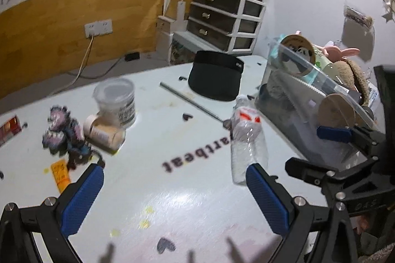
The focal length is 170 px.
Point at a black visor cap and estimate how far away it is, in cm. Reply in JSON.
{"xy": [215, 78], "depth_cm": 46.9}
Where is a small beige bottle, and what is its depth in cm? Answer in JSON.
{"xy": [104, 133], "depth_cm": 30.2}
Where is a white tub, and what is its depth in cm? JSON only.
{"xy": [117, 100], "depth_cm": 31.1}
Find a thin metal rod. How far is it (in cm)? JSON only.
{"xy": [190, 100], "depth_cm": 45.1}
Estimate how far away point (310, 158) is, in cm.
32.5
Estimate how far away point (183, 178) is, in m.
0.298
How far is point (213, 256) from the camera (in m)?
0.194
